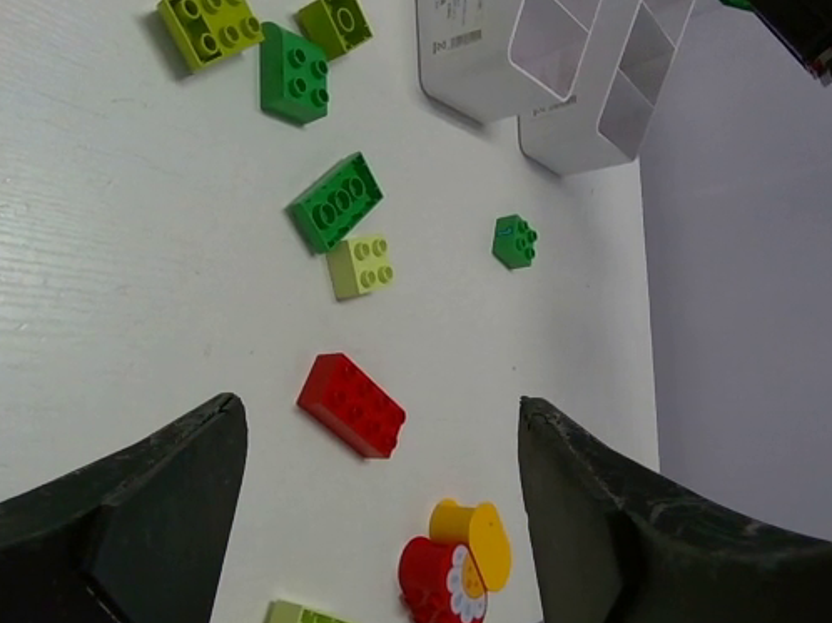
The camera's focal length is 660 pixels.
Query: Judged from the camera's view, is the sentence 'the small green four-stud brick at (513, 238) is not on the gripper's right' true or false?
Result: false
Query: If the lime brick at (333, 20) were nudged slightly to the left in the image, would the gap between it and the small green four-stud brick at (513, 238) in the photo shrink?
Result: no
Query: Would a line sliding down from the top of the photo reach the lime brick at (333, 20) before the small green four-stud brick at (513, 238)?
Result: yes
